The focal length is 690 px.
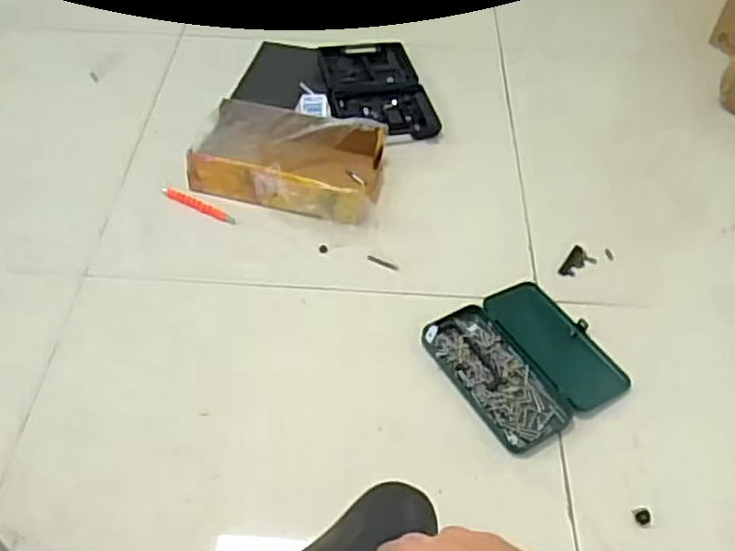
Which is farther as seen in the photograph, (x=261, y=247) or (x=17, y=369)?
(x=261, y=247)

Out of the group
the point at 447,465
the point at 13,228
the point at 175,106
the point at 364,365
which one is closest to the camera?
the point at 447,465

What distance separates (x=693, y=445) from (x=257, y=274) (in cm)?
74.2

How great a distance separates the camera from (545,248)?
4.175ft

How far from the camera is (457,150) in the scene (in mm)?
1421

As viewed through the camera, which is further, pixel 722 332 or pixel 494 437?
pixel 722 332

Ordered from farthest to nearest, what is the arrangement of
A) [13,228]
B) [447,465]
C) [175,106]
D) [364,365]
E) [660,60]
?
1. [660,60]
2. [175,106]
3. [13,228]
4. [364,365]
5. [447,465]

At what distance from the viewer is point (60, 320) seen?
1.164 meters

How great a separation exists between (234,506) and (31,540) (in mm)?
268

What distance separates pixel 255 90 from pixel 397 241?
19.57 inches

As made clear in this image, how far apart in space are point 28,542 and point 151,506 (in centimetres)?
15.9

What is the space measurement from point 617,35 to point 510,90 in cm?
41.7

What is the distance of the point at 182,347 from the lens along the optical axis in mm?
1096

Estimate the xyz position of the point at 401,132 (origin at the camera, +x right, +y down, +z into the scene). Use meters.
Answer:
(0.071, -0.297, 1.448)

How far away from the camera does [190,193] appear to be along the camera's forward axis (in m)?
1.332

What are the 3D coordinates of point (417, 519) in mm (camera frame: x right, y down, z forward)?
(50, 244, 697)

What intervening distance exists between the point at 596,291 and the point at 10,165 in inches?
44.42

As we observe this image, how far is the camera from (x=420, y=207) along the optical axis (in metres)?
1.333

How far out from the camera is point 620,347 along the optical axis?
1126 mm

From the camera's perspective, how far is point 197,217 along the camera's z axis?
1.291m

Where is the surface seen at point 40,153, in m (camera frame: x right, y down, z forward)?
(-0.658, -0.246, 1.374)

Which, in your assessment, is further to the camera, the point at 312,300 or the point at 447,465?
the point at 312,300

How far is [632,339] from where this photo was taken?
1137 mm
